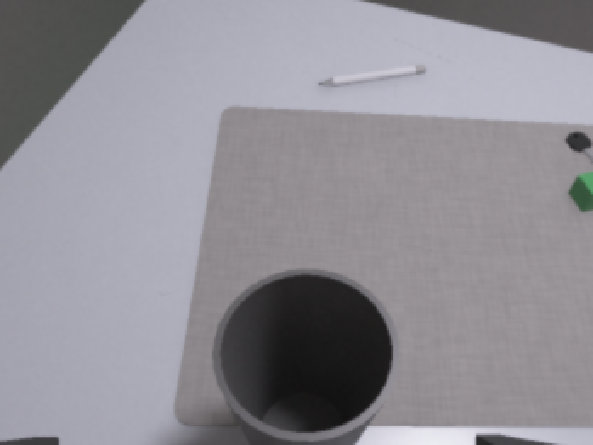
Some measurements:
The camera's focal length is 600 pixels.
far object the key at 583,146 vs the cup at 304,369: the key
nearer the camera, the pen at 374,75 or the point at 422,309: the point at 422,309
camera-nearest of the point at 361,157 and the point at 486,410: the point at 486,410
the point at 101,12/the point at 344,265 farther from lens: the point at 101,12
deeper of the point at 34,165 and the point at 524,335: the point at 34,165
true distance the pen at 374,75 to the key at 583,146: 18.6 cm
